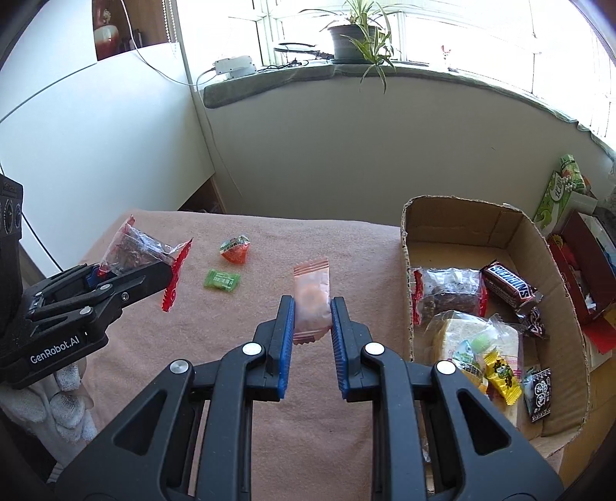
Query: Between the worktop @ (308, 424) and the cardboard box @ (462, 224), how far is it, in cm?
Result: 26.2 centimetres
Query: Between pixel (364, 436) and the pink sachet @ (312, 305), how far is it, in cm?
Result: 12.3 centimetres
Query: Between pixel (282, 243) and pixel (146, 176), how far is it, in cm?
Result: 50.4 centimetres
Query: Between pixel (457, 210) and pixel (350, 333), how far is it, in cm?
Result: 21.9 centimetres
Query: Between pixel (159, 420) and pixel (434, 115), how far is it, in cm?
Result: 68.7 centimetres
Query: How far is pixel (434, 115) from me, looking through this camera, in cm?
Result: 48.7 centimetres
